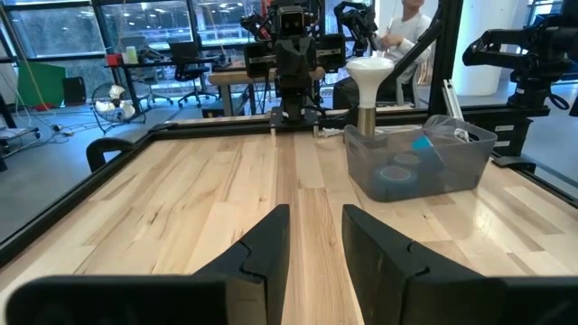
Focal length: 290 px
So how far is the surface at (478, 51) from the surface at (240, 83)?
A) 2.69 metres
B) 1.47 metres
B) 1.47 metres
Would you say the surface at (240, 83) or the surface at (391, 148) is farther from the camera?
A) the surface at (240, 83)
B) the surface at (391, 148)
A) the surface at (240, 83)
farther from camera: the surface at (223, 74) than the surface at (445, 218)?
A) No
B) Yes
B) Yes
